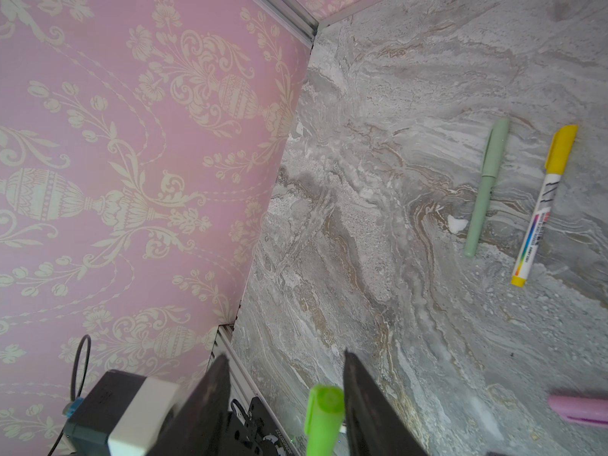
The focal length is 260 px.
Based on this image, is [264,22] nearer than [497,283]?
No

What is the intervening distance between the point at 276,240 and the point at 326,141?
212mm

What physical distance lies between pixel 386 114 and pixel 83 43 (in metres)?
0.487

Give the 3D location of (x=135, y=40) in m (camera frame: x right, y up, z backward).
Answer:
(-0.291, 0.304, -0.412)

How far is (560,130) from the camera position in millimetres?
249

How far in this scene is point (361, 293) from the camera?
0.381 meters

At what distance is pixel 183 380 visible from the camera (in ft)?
2.129

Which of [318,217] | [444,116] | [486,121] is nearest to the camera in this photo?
[486,121]

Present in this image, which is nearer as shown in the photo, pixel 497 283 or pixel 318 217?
pixel 497 283

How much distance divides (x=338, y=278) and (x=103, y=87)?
19.35 inches

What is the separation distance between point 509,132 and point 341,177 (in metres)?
0.219

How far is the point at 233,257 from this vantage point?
645 mm

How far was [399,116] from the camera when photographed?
1.248 feet

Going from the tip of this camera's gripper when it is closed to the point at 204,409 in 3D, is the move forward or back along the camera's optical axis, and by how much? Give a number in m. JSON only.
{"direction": "back", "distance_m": 0.028}

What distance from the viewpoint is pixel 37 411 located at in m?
0.463

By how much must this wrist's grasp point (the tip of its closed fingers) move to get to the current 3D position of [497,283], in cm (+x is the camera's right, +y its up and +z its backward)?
(20.0, -0.3, -17.8)

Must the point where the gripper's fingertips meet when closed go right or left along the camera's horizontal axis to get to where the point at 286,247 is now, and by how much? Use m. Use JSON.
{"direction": "left", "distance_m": 0.028}

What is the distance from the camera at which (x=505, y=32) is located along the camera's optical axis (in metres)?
0.300

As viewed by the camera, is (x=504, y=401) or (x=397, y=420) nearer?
(x=397, y=420)

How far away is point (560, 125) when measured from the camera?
0.844ft

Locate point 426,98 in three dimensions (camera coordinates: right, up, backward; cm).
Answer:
(16.3, 16.3, -35.4)

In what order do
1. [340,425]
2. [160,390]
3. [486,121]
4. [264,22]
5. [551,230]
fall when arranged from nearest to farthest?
[340,425] → [160,390] → [551,230] → [486,121] → [264,22]

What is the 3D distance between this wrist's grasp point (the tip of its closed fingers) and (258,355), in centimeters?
48.2

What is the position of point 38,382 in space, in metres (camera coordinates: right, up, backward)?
(-0.503, -0.274, -0.451)

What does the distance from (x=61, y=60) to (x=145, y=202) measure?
23.8 cm

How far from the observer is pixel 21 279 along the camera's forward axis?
1.302ft

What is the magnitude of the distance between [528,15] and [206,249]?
2.027 feet
